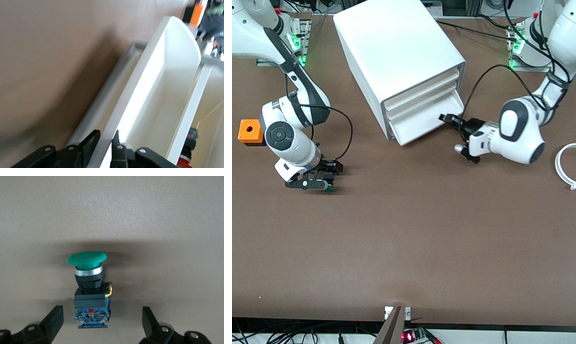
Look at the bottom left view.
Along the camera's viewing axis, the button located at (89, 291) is 13.9 centimetres out.
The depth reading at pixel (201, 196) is 13.7 centimetres.
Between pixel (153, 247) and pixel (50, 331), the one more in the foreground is pixel (50, 331).
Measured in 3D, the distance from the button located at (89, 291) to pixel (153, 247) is 8.5 centimetres.
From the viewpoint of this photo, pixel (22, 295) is 17.0 centimetres away.
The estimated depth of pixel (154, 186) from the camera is 13.7 centimetres.
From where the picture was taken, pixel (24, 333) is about 10.0 centimetres away.
